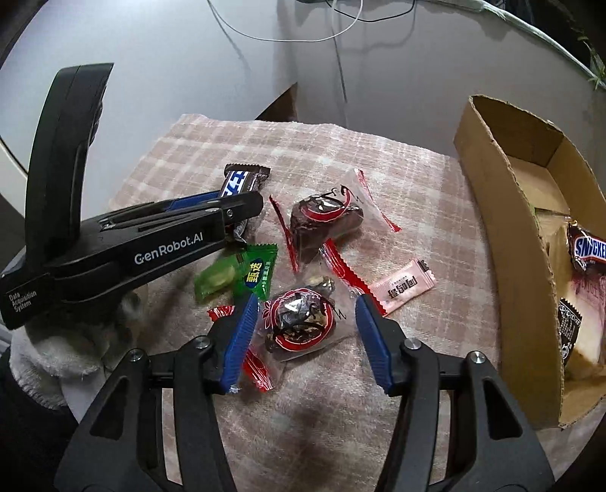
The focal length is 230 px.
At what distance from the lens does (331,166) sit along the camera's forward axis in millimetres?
187

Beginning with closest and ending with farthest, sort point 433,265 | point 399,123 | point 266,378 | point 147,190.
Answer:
point 266,378
point 433,265
point 147,190
point 399,123

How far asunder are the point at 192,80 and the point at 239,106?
5.43 inches

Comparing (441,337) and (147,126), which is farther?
(147,126)

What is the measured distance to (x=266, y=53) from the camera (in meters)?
0.398

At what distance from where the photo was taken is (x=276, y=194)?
18.1 cm

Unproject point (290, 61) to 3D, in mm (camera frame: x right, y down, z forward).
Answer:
(-36, -470, 483)

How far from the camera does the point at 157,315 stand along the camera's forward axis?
14.1cm

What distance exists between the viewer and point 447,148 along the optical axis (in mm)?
507

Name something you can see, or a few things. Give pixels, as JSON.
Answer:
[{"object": "whitish knitted glove", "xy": [64, 356]}]

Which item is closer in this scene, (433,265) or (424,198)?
(433,265)

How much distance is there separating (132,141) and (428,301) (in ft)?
1.228

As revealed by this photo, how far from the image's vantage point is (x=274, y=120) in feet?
2.126

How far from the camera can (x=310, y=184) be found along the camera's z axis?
0.592 ft

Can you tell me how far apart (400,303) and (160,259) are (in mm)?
125

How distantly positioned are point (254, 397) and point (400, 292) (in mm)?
106

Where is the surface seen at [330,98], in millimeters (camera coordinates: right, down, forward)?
(72, -389, 557)

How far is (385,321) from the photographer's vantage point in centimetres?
9.0
